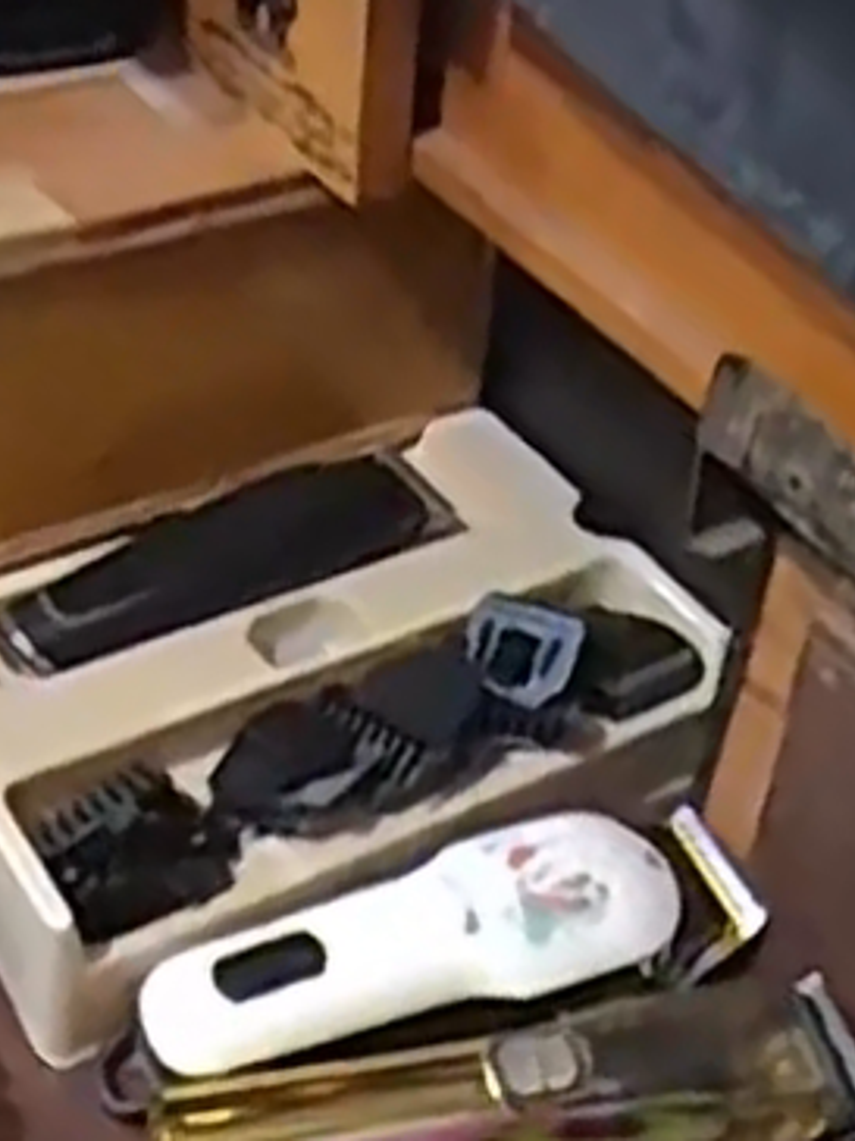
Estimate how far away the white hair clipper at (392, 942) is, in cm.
51.4
